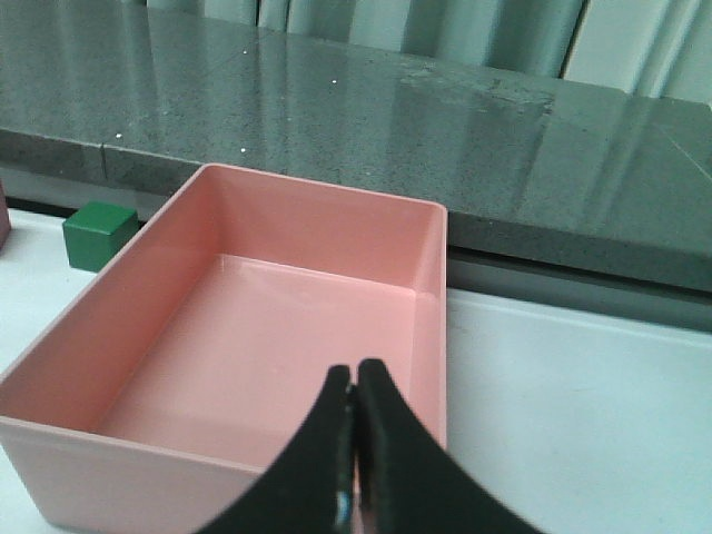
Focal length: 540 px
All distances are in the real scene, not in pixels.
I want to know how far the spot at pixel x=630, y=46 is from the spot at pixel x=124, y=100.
78.4 cm
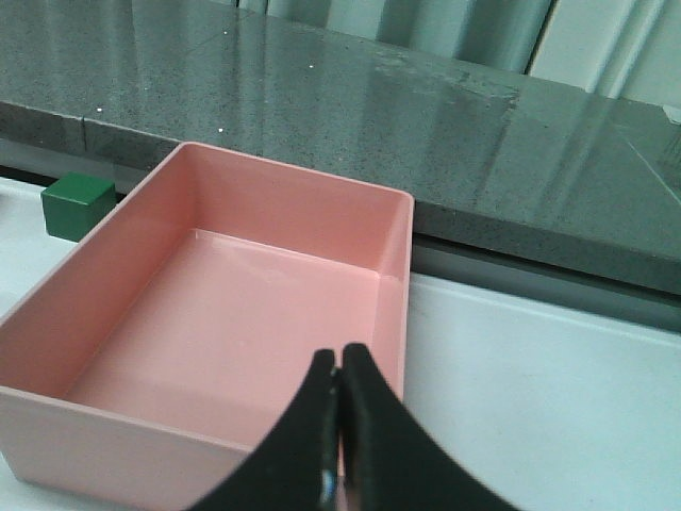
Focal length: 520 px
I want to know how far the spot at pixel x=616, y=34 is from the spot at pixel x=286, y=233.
71.2 cm
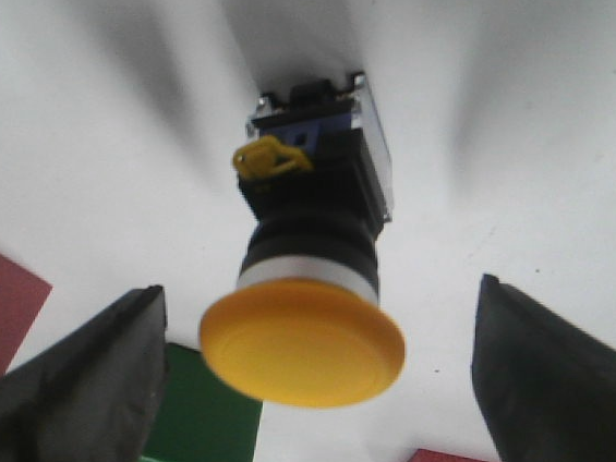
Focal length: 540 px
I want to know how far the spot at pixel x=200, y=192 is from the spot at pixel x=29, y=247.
7.0 cm
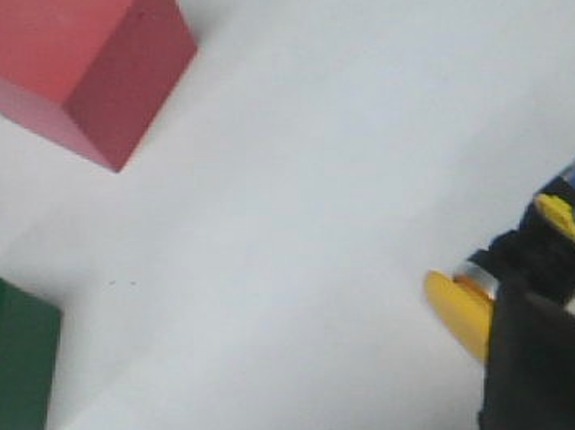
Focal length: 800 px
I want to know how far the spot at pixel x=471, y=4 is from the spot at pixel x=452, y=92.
3.4 cm
